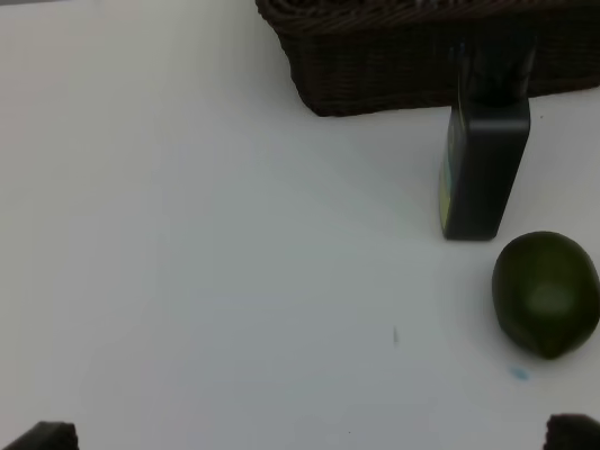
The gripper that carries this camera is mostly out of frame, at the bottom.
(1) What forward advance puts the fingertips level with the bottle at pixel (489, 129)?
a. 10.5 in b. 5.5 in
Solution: a.
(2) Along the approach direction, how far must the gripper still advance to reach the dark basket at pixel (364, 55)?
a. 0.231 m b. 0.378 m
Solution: b.
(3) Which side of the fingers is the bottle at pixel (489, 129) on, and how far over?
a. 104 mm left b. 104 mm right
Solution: b.
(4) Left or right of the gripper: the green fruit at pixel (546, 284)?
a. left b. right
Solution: b.
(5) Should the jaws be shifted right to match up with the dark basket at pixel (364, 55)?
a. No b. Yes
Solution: b.
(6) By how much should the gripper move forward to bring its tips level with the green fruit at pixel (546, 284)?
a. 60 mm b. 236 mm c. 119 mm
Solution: b.
